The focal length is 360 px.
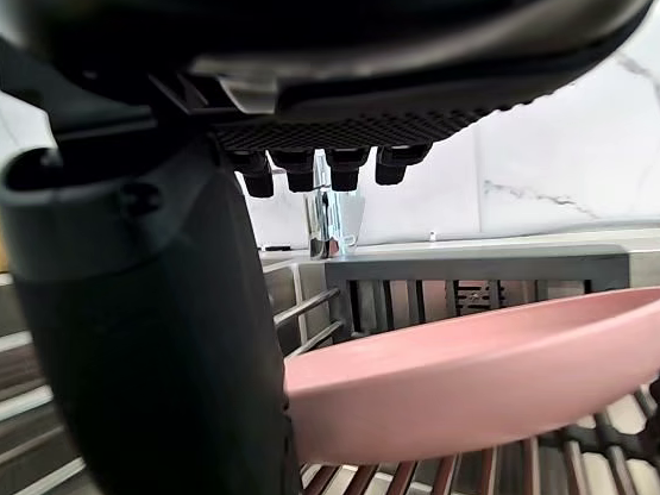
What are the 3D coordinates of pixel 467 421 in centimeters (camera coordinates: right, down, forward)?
(3.0, 3.8, 8.0)

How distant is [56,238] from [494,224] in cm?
42.5

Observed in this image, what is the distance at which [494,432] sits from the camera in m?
0.080

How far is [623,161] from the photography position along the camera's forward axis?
0.359m

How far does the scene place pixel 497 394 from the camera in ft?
0.261

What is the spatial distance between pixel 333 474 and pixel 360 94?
14.4cm

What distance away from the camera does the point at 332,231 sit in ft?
1.439

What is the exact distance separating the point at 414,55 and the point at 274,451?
0.072 metres

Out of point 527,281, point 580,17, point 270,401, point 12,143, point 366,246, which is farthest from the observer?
point 12,143

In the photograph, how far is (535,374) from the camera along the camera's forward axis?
0.258 ft

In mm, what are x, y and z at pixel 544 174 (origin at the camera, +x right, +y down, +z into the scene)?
(221, -76, 387)

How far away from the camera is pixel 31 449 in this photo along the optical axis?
159 millimetres

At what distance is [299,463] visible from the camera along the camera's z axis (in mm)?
85

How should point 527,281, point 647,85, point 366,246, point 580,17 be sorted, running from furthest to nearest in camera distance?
point 366,246 → point 647,85 → point 527,281 → point 580,17

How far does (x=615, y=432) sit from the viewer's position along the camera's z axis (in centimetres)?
15.3

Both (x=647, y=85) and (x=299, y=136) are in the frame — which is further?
(x=647, y=85)

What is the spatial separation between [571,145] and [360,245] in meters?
0.248

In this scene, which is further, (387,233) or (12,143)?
(12,143)

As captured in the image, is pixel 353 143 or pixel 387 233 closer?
pixel 353 143

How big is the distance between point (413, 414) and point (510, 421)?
0.021m

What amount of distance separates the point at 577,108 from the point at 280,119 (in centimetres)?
41.1

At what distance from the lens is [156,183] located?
0.049 m

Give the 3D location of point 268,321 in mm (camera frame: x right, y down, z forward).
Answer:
(-12, 15, 72)
